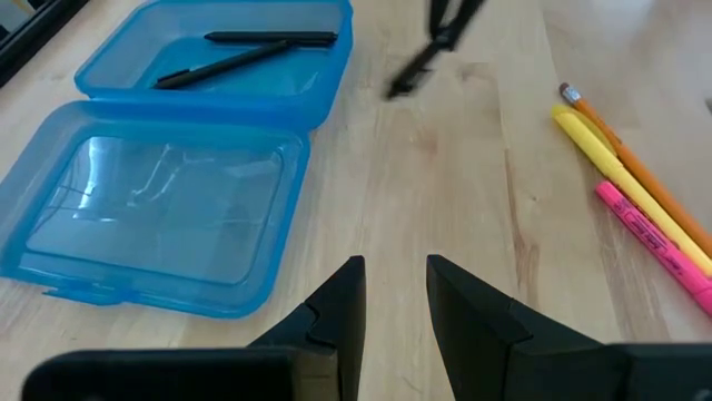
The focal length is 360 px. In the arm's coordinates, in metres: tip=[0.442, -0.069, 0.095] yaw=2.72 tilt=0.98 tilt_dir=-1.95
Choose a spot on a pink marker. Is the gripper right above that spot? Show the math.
Pink marker: pixel (656, 247)
Going straight down, the gripper lands at: (391, 348)
Gap right in the image ≈ 0.144 m
Gap up in the image ≈ 0.045 m
Image right, in the arm's axes = (cos(yaw), sin(yaw)) = (cos(2.72), sin(2.72)) = (-0.912, 0.409)
Image up, in the arm's axes = (-sin(yaw), cos(yaw)) = (-0.409, -0.912)
Move = gap right × image right + gap up × image up = 0.144 × (-0.912, 0.409) + 0.045 × (-0.409, -0.912) = (-0.150, 0.018) m
New position = tip + move = (0.442, -0.069) + (-0.150, 0.018) = (0.292, -0.051) m
Distance to move = √((-0.150)² + 0.018²) = 0.151 m
Lined up (within 0.02 m)? 0.151 ≥ 0.02, so no
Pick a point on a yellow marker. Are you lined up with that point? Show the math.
Yellow marker: pixel (634, 192)
Going straight down, the gripper lands at: (391, 348)
Gap right in the image ≈ 0.147 m
Gap up in the image ≈ 0.081 m
Image right, in the arm's axes = (cos(yaw), sin(yaw)) = (cos(2.72), sin(2.72)) = (-0.912, 0.409)
Image up, in the arm's axes = (-sin(yaw), cos(yaw)) = (-0.409, -0.912)
Move = gap right × image right + gap up × image up = 0.147 × (-0.912, 0.409) + 0.081 × (-0.409, -0.912) = (-0.167, -0.014) m
New position = tip + move = (0.442, -0.069) + (-0.167, -0.014) = (0.275, -0.083) m
Distance to move = √((-0.167)² + (-0.014)²) = 0.168 m
Lined up (within 0.02 m)? 0.168 ≥ 0.02, so no
